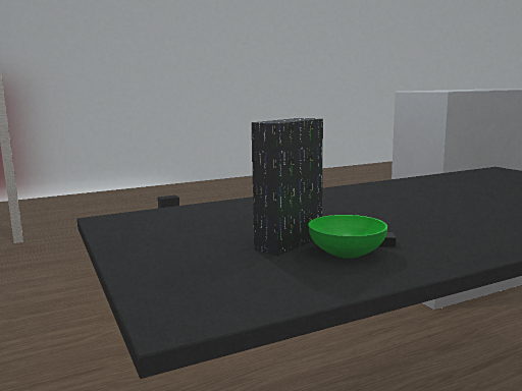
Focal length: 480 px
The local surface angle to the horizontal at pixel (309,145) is 90 deg.
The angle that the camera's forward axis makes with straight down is 77 deg.
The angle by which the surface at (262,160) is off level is 90 deg.
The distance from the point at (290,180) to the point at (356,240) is 16.6 centimetres.
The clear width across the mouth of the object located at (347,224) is 13.7 centimetres.
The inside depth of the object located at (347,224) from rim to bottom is 5.1 centimetres.
